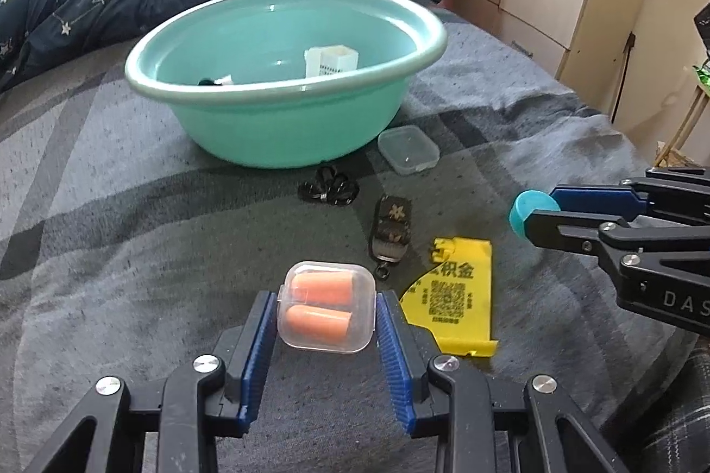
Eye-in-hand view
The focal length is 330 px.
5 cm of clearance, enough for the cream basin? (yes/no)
not visible

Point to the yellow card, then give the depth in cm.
(459, 301), 17.6 cm

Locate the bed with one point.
(85, 219)

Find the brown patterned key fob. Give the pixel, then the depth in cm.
(389, 232), 20.1 cm

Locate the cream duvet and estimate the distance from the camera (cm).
not in view

